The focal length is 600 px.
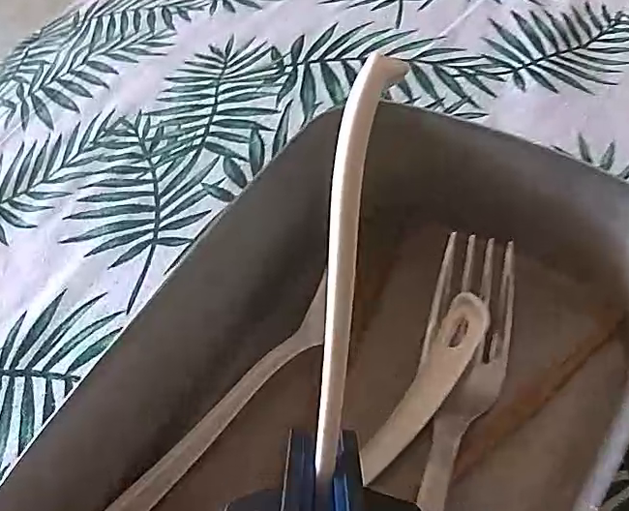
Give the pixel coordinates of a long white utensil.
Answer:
(349, 231)

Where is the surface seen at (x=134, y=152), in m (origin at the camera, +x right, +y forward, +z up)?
(-0.089, 0.286, 0.052)

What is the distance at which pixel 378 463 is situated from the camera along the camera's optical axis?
0.166 meters

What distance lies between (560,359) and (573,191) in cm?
5.4

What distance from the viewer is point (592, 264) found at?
17.4 cm

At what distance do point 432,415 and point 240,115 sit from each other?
0.586ft

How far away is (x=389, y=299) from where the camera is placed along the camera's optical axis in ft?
0.664

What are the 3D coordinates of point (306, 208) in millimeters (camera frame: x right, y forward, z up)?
(-3, 193, 15)

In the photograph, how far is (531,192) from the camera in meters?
0.174

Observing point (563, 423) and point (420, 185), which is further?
point (420, 185)

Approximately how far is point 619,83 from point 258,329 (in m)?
0.212

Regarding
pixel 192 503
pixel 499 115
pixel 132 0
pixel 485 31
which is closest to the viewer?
pixel 192 503

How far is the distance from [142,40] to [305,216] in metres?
0.238

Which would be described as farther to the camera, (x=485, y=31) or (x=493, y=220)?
(x=485, y=31)

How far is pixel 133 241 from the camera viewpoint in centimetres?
24.8

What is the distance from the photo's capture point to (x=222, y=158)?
27.0 cm

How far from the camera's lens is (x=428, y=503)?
0.158 metres

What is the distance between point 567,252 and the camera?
17.8 centimetres
